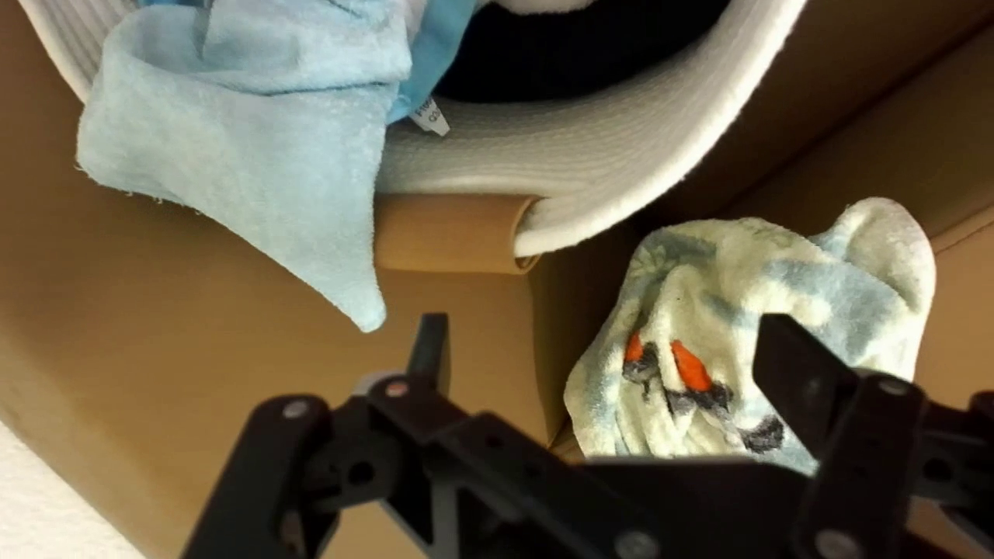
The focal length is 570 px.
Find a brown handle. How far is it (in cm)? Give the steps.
Position in the image: (450, 232)
Endpoints: (457, 194), (457, 272)
Size in pixels = 272 - 194 = 78 px
Actual size ~ 3.4 cm
Depth = focal length * actual size / size in pixels = 570 * 3.4 / 78 = 24.8 cm
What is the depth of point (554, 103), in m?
0.363
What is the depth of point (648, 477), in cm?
9.4
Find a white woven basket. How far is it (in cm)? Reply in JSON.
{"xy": [622, 209], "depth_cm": 19.4}
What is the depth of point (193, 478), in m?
0.301
